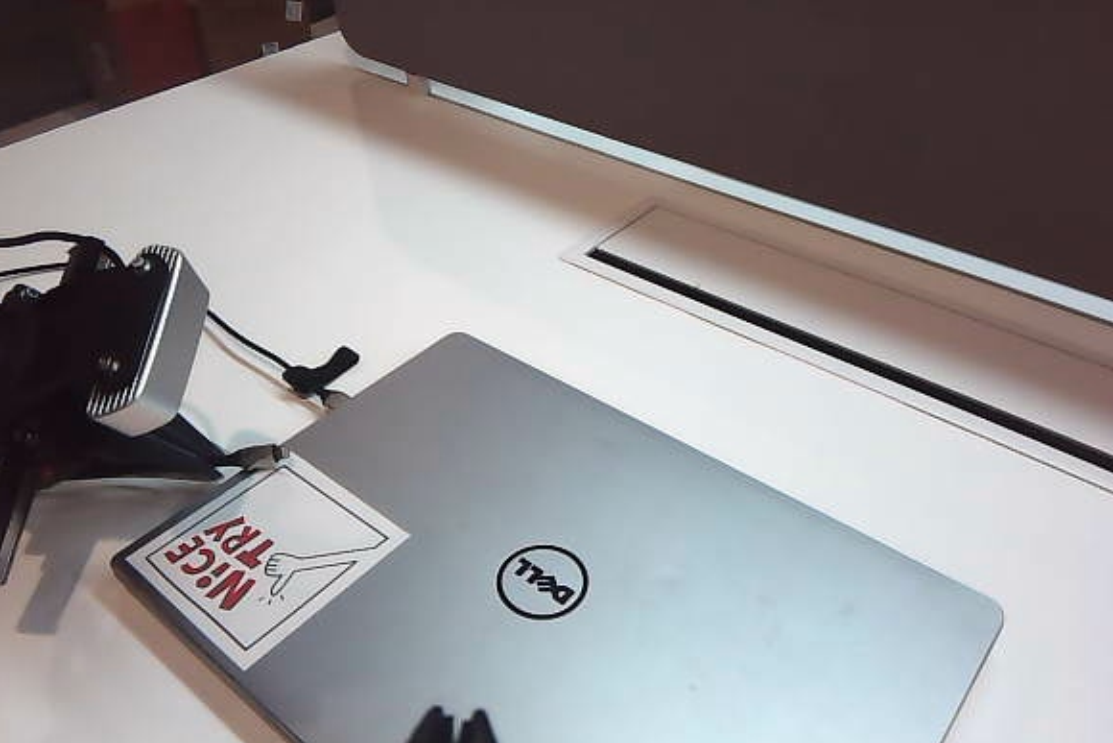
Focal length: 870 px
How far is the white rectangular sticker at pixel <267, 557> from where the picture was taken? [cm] 39.5 centimetres, roughly.
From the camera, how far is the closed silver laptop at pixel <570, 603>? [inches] 14.7 inches, roughly.
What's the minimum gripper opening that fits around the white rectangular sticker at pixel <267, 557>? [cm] My estimate is 9.1 centimetres.
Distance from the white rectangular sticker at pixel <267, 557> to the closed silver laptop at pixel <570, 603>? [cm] Just about 13.9 centimetres.
